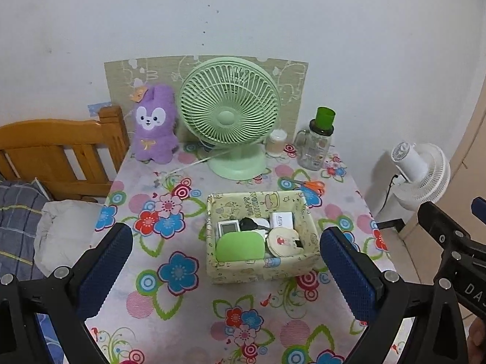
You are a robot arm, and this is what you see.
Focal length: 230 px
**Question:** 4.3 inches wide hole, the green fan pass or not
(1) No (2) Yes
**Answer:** (1)

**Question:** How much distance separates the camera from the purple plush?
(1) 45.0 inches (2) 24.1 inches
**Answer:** (2)

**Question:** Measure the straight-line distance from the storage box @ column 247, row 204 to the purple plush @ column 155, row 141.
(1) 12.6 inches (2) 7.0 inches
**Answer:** (1)

